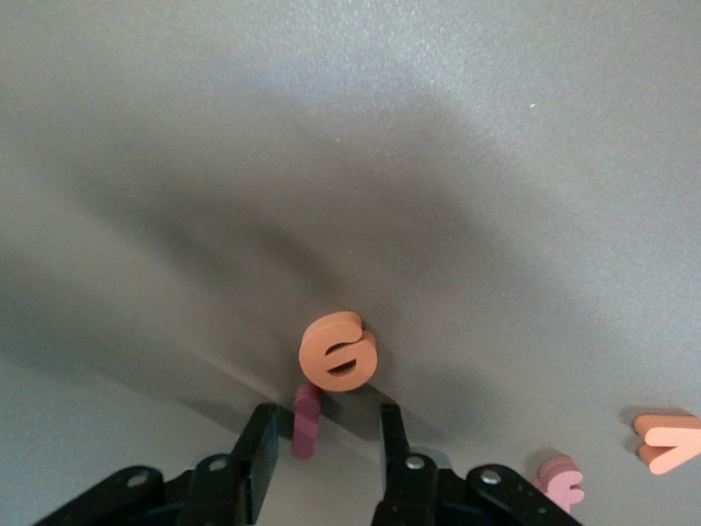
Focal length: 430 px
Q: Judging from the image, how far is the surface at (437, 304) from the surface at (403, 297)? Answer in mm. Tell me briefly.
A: Roughly 11 mm.
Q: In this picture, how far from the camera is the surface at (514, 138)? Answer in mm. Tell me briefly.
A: I'd estimate 121 mm.
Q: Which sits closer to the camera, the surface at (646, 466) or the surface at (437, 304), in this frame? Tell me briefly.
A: Going with the surface at (437, 304).
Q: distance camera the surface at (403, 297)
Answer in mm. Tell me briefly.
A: Depth: 138 mm.
